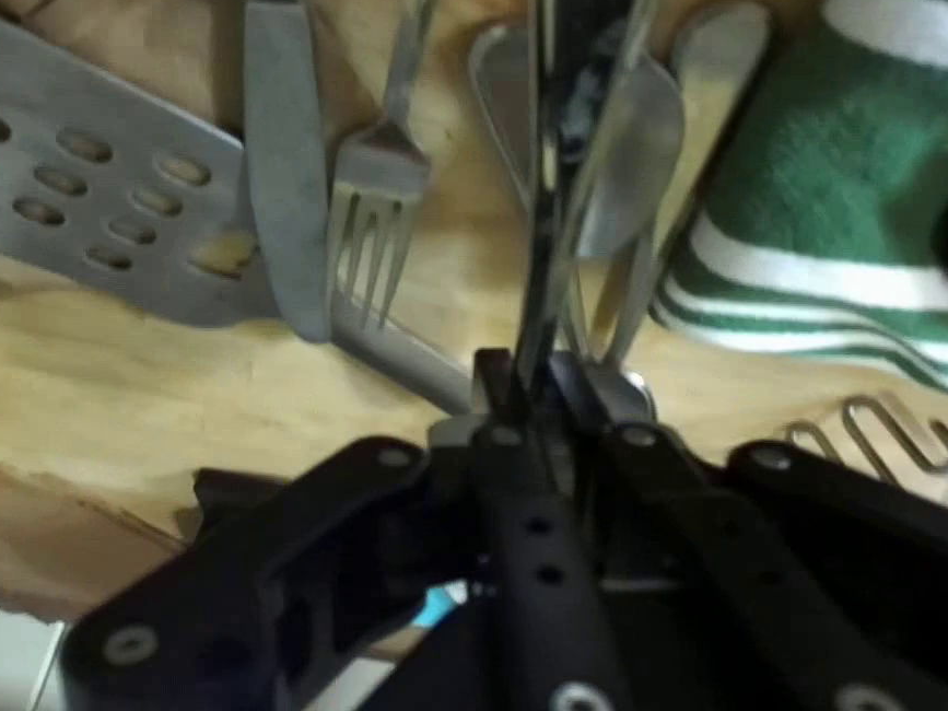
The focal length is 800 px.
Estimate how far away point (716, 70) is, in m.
0.19
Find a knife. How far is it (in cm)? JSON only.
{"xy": [285, 160], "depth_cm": 21.4}
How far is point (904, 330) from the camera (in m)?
0.22
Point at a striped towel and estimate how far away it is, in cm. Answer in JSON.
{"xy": [917, 91], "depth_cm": 16.6}
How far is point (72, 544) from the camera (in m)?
0.45
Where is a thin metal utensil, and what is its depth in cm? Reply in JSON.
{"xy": [383, 162], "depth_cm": 21.4}
